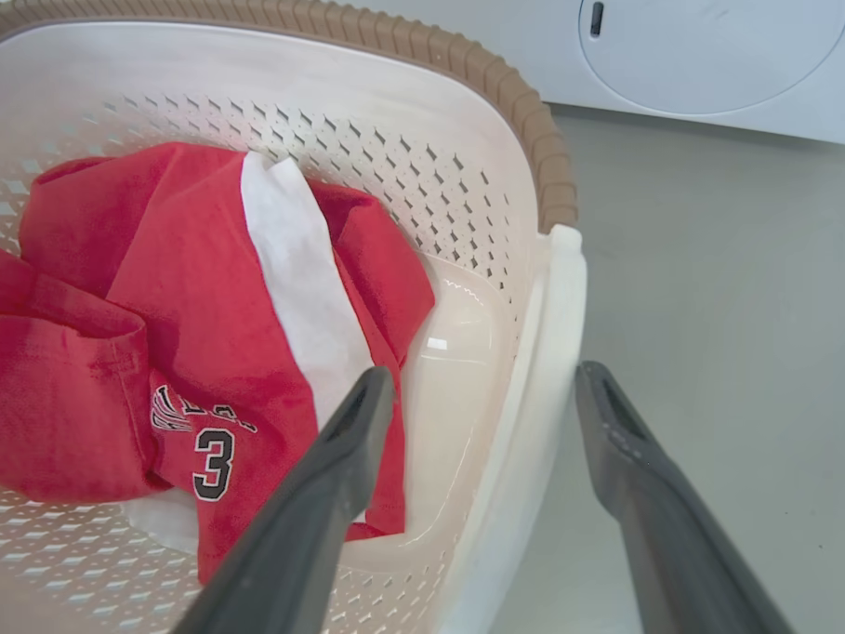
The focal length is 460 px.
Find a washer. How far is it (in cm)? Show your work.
Pixel: (717, 40)
Edges: (581, 39), (838, 39)
Apparent size = 838 - 581 = 257 px
Real size ≈ 10.6 cm
Distance from the camera = focal length × real size / apparent size = 460 × 10.6 / 257 = 19.0 cm
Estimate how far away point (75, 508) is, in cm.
20.3
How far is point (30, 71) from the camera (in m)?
0.178
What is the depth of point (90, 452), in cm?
19.0
